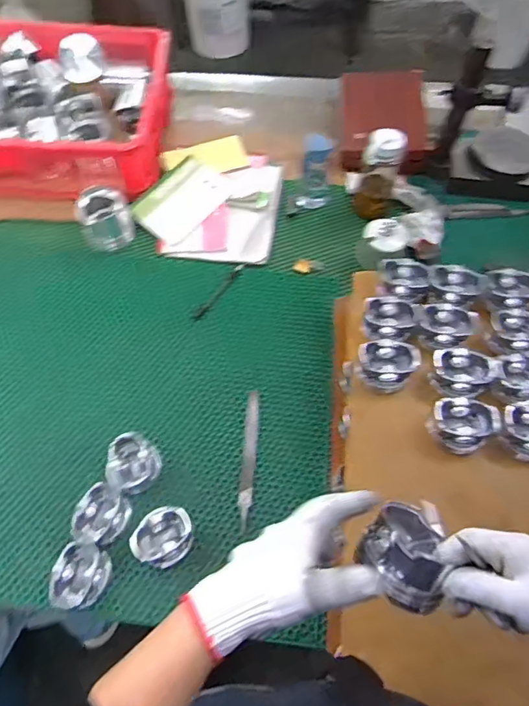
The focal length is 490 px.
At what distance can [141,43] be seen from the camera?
3.749 ft

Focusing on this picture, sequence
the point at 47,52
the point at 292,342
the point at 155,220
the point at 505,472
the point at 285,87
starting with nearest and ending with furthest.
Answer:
the point at 505,472 → the point at 292,342 → the point at 155,220 → the point at 47,52 → the point at 285,87

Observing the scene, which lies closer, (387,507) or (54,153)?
(387,507)

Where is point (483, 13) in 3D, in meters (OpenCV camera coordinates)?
(0.941, -1.452, 2.093)

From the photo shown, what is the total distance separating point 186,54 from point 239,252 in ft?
6.434

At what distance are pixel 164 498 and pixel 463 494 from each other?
438 mm

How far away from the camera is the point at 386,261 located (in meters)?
0.827

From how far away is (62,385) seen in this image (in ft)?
2.818

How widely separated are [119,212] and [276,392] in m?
0.479

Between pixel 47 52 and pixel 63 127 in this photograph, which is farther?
pixel 47 52

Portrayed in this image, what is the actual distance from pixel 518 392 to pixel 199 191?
746 millimetres

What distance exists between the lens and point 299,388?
86.0 cm

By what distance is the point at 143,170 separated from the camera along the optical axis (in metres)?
1.033

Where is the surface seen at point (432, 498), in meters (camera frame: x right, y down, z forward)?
(0.227, 0.197, 0.660)

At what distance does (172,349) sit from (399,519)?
0.560 metres

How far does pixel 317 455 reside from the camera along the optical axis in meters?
0.803

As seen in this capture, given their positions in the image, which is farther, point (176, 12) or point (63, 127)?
point (176, 12)

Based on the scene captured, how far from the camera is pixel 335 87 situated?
3.985 feet

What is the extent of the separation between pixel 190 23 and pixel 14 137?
151.7cm

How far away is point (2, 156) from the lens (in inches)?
40.47

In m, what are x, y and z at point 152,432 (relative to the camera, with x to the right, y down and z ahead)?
(-0.189, 0.134, 0.824)

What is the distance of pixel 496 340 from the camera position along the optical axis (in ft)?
2.459

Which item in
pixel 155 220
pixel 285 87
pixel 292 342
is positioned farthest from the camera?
pixel 285 87
